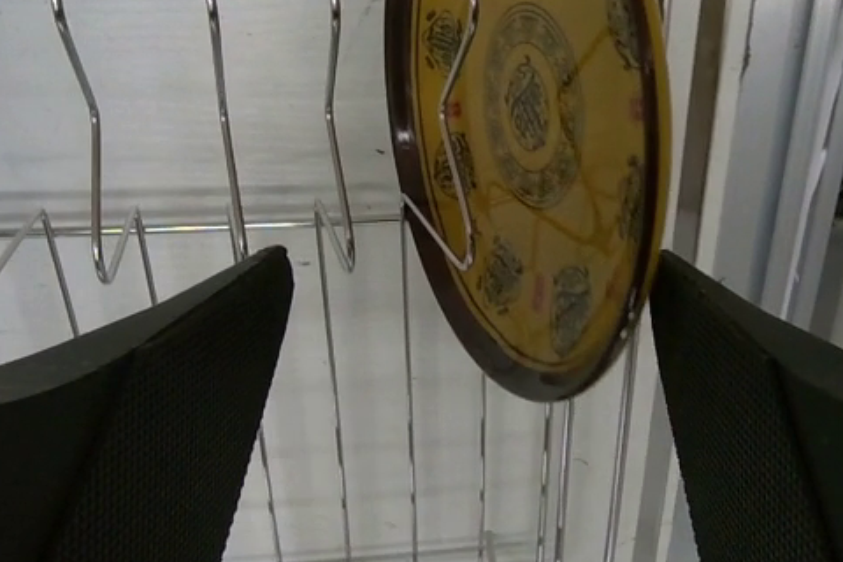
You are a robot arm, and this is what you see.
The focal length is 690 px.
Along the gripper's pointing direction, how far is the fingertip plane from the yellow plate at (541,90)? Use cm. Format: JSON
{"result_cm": 3.9}
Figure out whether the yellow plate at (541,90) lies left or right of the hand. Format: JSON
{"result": "right"}
